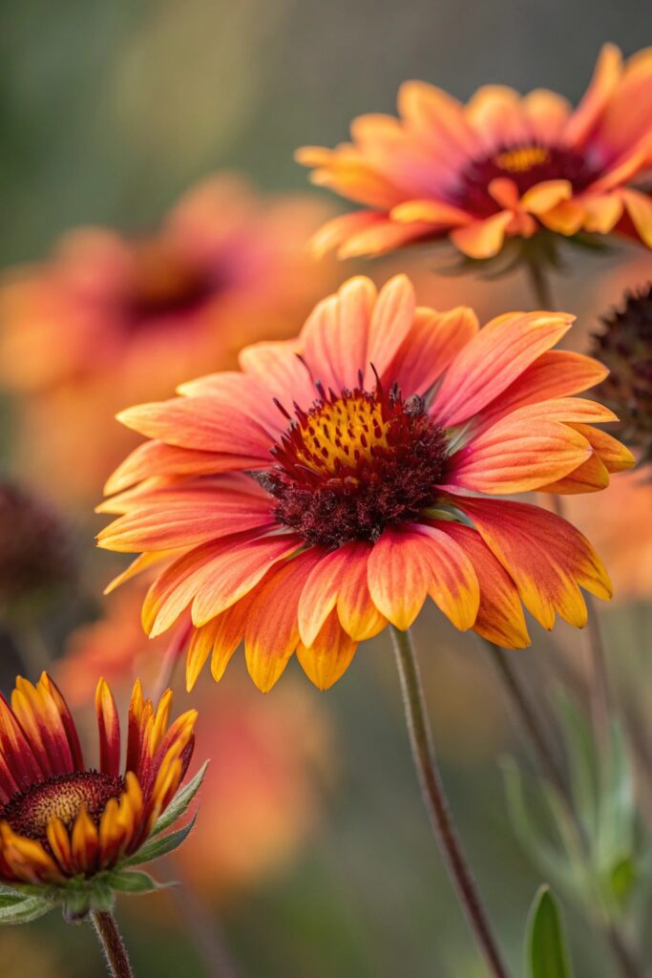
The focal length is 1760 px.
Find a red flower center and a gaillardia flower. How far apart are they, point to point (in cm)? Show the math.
Red flower center: pixel (355, 464), depth ≈ 25.4 cm
Gaillardia flower: pixel (366, 483), depth ≈ 25.1 cm
Difference in the image plane ≈ 0.3 cm
Depth difference = 25.4 − 25.1 = 0.3 cm
Straight-line distance = √(difference in the image plane² + depth difference²) = √(0.3² + 0.3²) = 0.4 cm
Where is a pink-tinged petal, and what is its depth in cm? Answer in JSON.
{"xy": [186, 522], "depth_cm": 24.4}
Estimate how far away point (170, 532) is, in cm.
24.1
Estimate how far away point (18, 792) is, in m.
0.219
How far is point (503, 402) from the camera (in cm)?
25.4
